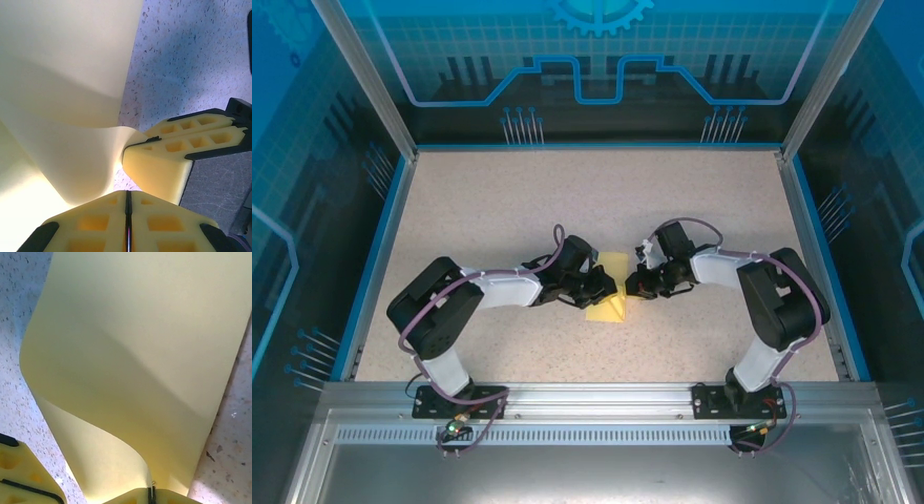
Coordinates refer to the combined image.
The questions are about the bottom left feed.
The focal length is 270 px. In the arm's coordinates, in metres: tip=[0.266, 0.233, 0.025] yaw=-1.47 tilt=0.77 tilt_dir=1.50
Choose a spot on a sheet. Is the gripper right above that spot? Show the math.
Sheet: pixel (148, 358)
Where the gripper would land: (180, 482)
Offset right in the image ≈ -0.013 m
Offset up in the image ≈ 0.046 m
Image right, in the arm's axes = (cos(yaw), sin(yaw)) = (cos(-1.47), sin(-1.47)) = (0.101, -0.995)
Image up, in the arm's axes = (-sin(yaw), cos(yaw)) = (0.995, 0.101)
Move = offset right * image right + offset up * image up = -0.013 * (0.101, -0.995) + 0.046 * (0.995, 0.101) = (0.044, 0.018) m
New position = tip + move = (0.266, 0.233) + (0.044, 0.018) = (0.310, 0.251) m
Distance to move = sqrt(0.044^2 + 0.018^2) = 0.048 m
Lined up (within 0.02 m)? 0.048 >= 0.02, so no
